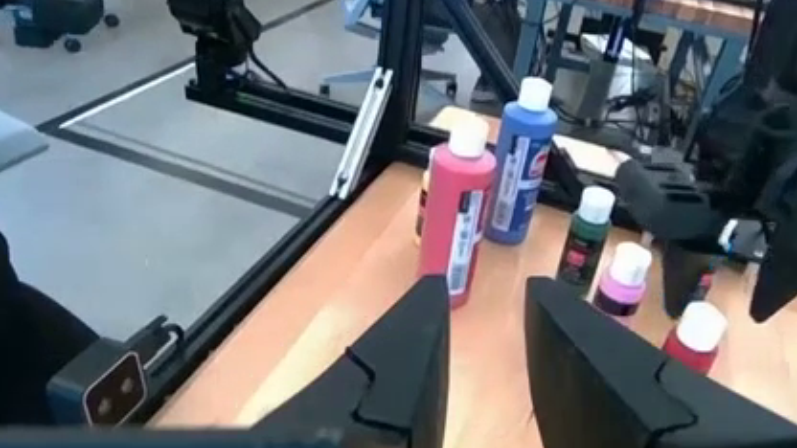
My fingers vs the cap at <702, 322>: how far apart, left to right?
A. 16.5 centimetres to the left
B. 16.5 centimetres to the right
B
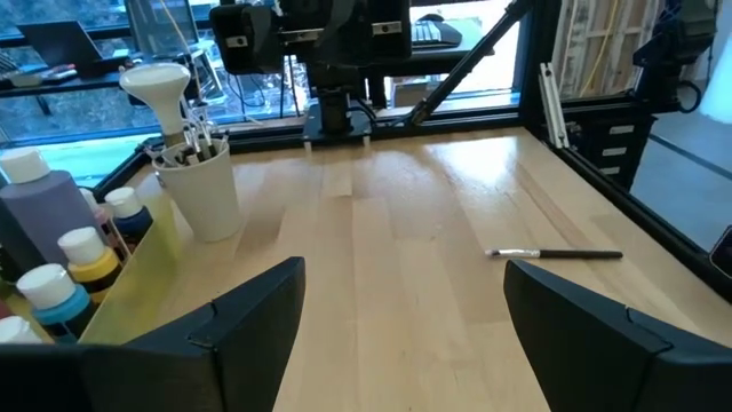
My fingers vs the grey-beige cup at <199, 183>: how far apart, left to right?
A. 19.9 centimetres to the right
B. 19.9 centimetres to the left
B
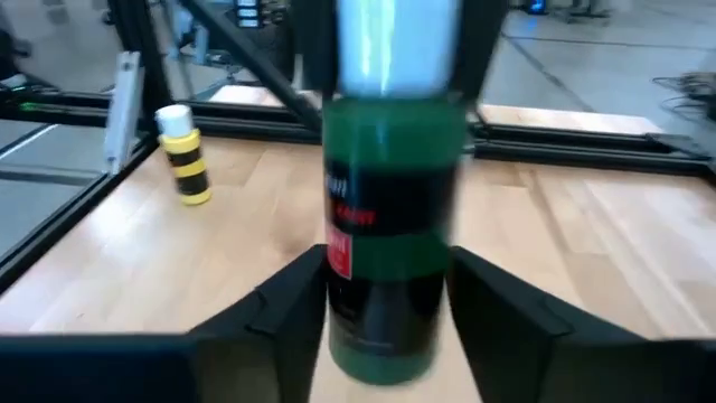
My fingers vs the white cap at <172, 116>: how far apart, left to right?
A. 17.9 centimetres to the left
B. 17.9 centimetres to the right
A
